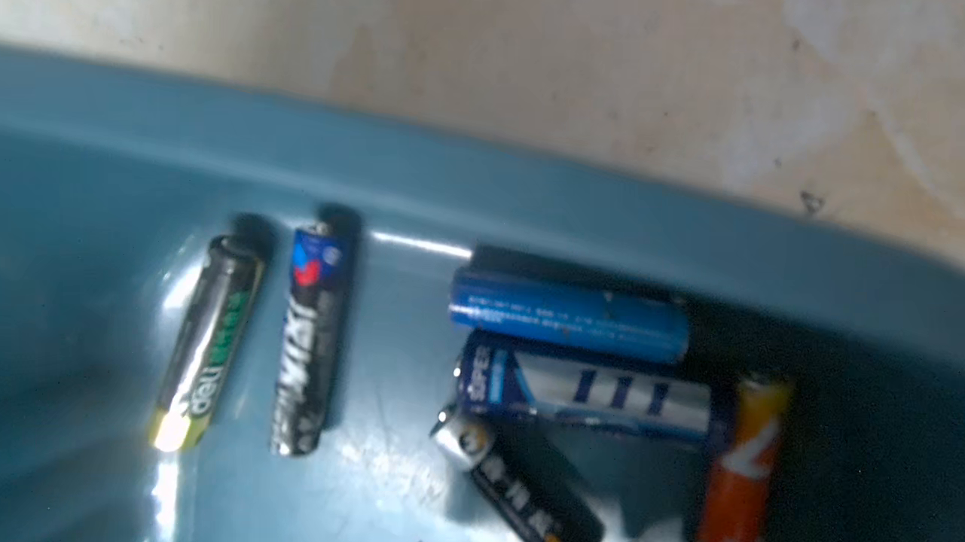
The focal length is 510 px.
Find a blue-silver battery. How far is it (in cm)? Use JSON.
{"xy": [566, 315], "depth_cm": 8.7}
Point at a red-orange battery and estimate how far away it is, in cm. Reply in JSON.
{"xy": [742, 469], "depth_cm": 9.0}
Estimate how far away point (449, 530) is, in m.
0.108
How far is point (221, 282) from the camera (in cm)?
9.5
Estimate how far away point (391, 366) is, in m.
0.103
